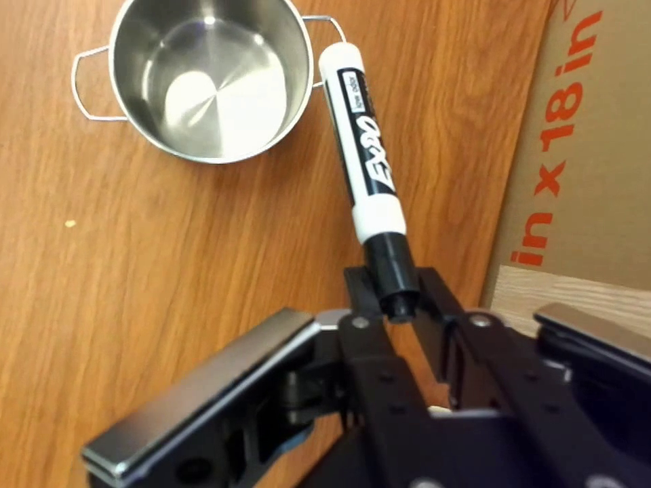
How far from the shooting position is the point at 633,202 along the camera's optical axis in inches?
9.52

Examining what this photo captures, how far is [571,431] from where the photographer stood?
3.18 inches

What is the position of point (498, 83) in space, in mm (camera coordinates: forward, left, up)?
(328, -112, 105)

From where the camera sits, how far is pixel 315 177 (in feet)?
1.027

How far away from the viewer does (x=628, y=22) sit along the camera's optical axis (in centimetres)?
26.5

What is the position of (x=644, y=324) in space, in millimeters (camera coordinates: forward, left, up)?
(222, -140, -36)

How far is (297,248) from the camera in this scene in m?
0.314

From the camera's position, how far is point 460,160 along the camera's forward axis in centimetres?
32.8

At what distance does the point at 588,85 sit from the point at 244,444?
28.1cm

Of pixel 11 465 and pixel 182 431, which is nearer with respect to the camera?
pixel 182 431

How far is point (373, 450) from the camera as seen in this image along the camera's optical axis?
0.079 m

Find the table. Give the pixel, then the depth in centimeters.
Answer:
[148,292], 29.8 centimeters

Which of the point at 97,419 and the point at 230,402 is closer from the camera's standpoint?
the point at 230,402

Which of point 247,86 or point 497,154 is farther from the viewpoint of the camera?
point 497,154

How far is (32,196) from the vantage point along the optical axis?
284 mm

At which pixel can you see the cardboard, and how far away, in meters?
(643, 148), 0.242 meters

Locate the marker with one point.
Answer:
(360, 132)

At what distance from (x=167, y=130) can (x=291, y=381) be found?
0.730 ft

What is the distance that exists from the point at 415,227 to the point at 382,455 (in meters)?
0.260

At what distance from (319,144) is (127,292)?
0.487 ft
